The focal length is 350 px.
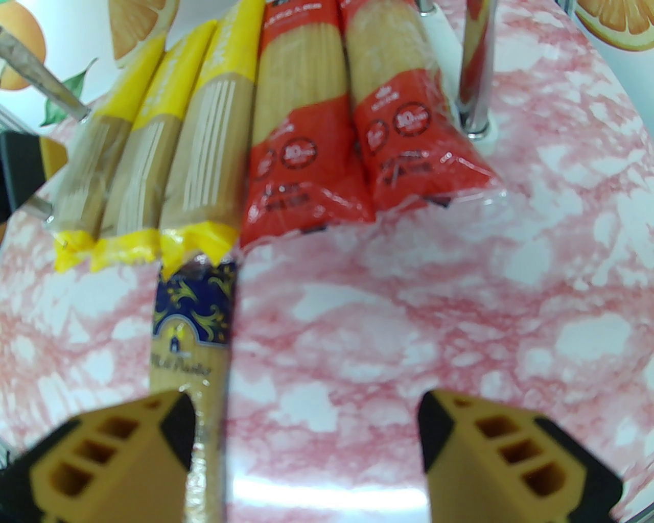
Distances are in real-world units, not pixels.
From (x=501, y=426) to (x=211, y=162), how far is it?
0.679 feet

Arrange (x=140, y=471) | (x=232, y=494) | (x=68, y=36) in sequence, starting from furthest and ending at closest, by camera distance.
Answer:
(x=68, y=36) > (x=232, y=494) > (x=140, y=471)

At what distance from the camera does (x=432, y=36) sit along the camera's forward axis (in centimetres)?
24.3

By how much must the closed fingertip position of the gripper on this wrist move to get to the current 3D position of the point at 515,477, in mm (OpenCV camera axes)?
(37, -5, -48)

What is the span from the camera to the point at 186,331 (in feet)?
0.851

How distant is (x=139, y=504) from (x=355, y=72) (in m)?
0.243

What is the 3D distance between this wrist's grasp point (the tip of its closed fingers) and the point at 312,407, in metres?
0.165

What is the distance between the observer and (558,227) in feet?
0.723

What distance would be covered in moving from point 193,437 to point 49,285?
45.7 centimetres

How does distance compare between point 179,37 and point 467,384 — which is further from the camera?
point 179,37

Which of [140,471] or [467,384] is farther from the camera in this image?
[467,384]

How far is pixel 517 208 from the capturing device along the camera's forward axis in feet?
0.778

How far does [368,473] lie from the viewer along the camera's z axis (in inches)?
8.18

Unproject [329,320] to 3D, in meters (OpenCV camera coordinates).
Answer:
(0.017, 0.056, 0.258)

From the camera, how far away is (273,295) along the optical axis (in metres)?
0.278

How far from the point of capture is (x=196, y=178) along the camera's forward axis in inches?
8.15

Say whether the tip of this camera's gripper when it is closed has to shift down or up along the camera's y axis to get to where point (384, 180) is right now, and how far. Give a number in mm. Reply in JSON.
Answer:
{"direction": "up", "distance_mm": 83}

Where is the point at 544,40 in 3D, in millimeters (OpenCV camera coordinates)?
(303, -263, 277)

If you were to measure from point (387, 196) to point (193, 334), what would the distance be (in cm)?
18.3

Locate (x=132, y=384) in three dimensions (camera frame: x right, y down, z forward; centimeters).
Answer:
(-17.8, 14.0, 29.2)

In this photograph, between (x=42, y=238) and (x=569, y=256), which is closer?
(x=569, y=256)

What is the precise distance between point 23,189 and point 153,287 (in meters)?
0.178

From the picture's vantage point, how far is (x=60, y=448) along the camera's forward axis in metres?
0.047

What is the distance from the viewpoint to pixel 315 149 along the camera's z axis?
0.600 feet

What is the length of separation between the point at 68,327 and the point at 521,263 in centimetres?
50.0

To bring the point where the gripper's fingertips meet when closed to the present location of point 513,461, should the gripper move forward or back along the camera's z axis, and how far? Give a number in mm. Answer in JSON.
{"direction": "back", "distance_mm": 44}

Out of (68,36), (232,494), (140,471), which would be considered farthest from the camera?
(68,36)
